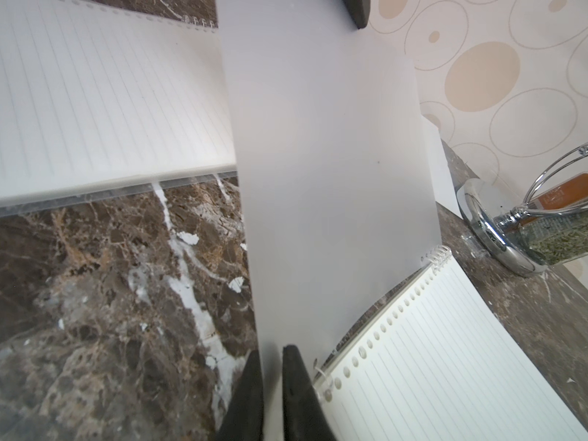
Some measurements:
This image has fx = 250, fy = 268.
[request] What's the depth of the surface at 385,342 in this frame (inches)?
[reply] 6.5in.
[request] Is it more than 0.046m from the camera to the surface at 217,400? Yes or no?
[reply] Yes.
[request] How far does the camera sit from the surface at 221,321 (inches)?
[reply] 5.1in.
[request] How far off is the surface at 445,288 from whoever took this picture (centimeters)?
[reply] 23.2cm.
